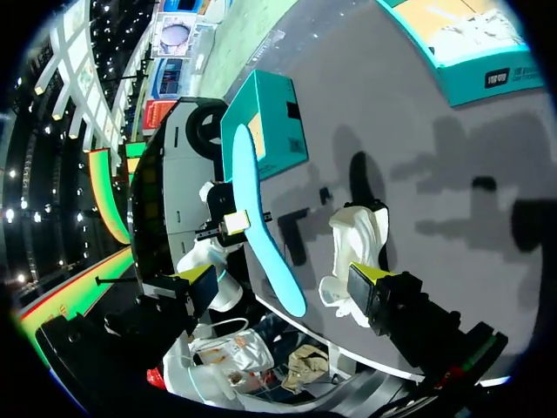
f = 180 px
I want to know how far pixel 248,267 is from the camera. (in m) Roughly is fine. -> 1.0
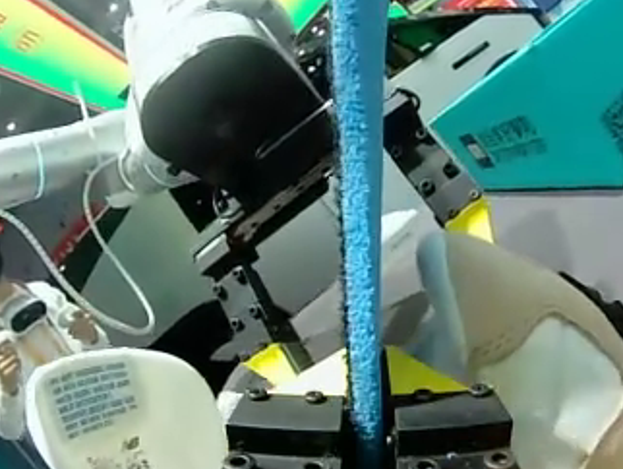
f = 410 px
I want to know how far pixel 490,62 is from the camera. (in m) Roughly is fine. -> 2.4
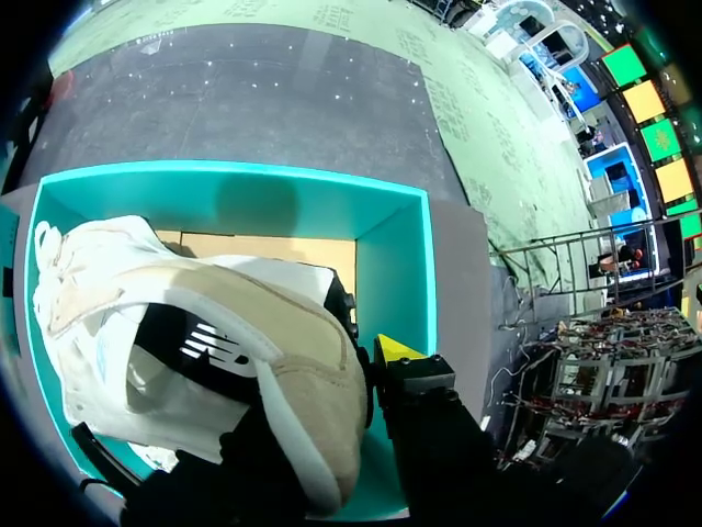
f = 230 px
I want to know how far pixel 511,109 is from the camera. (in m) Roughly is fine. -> 2.4
